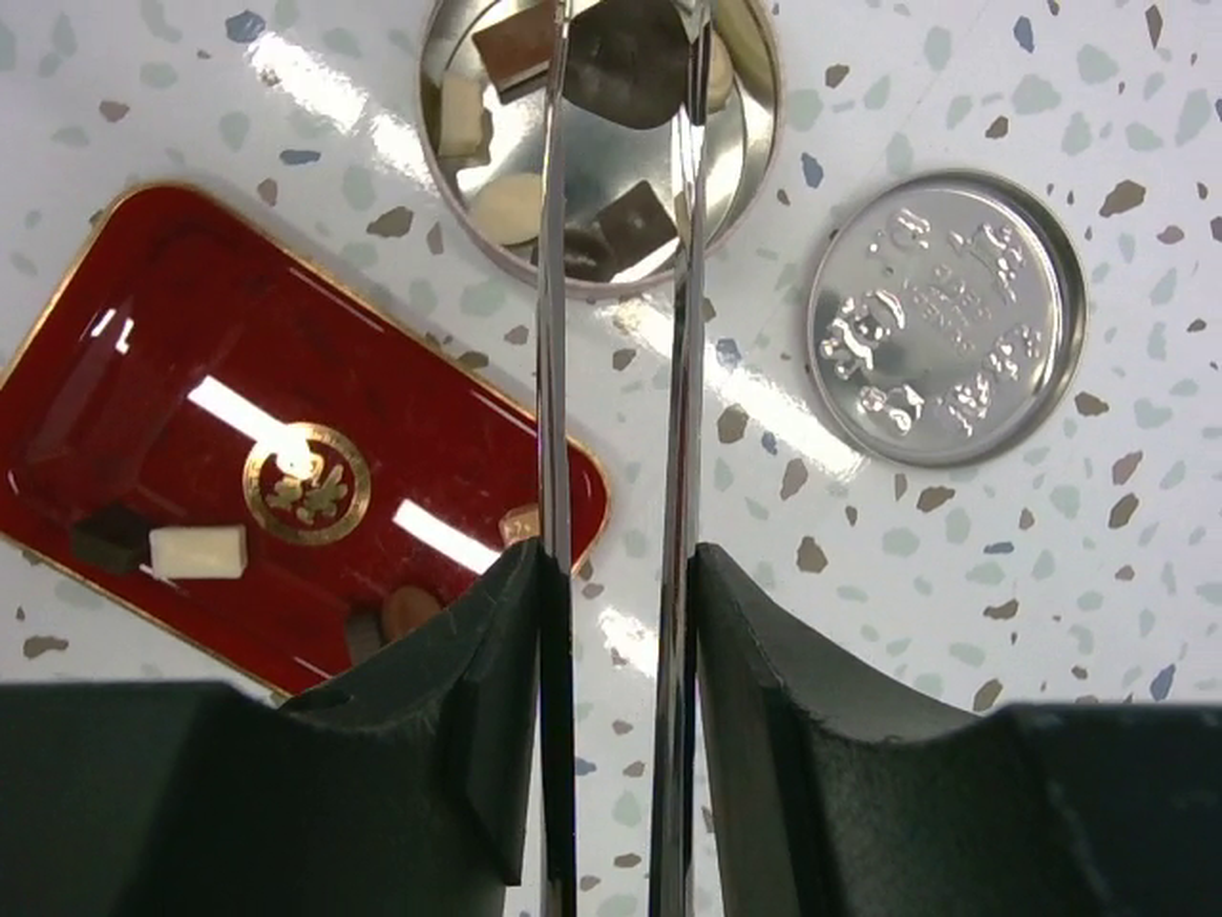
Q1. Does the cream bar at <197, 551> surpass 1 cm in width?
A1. Yes

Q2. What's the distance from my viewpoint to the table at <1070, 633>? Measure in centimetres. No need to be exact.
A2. 39 cm

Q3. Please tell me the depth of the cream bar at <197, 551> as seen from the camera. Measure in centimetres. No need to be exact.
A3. 32 cm

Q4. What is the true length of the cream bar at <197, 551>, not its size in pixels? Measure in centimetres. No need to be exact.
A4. 4 cm

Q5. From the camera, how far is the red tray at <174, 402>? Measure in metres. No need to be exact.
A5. 0.32 m

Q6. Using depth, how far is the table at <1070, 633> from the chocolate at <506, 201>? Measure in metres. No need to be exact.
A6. 0.36 m

